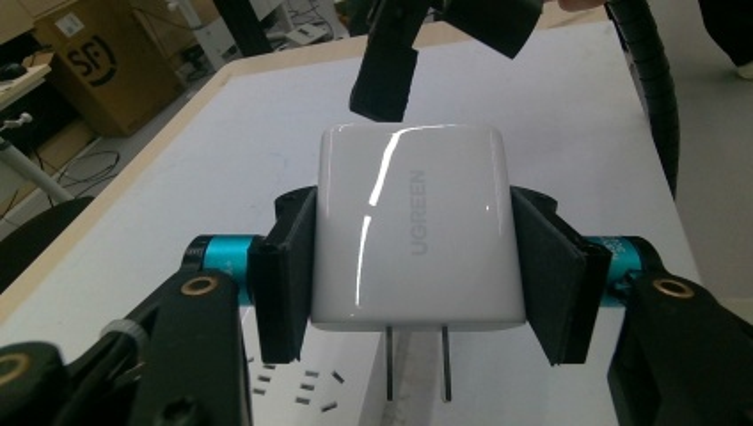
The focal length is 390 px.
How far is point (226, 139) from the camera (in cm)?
45.0
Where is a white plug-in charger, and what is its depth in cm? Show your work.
Position in the image: (416, 270)
Opposite edges: (317, 228), (512, 228)
Size in the image = 512 − 317 = 195 px
True size ≈ 4.4 cm
Distance = focal length × true size / size in the image = 390 × 4.4 / 195 = 8.8 cm
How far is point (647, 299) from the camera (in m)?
0.064
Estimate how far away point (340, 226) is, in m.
0.085
